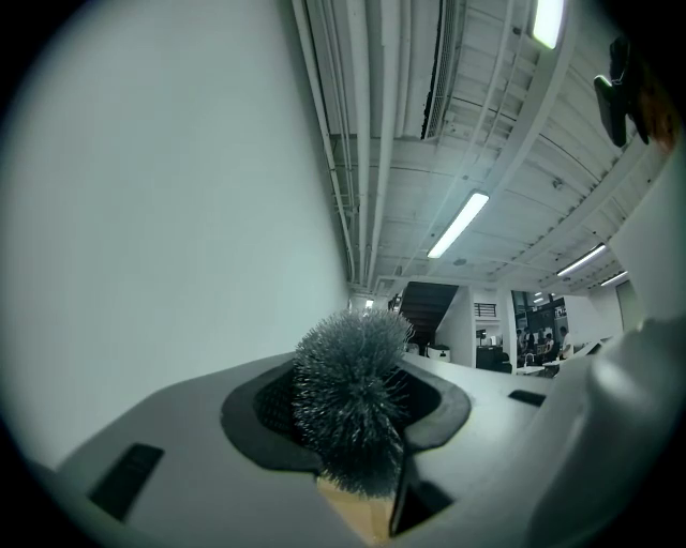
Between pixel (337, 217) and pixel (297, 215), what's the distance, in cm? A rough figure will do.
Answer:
About 108cm, straight-line.
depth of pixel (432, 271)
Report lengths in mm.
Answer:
Approximately 2929mm.
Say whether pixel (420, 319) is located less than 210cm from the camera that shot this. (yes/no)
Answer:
no
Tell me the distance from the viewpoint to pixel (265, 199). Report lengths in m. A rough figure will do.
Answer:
Around 0.58m.
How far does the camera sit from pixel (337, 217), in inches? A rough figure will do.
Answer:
It's 75in away.
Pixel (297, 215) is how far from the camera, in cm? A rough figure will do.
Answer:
89cm from the camera.
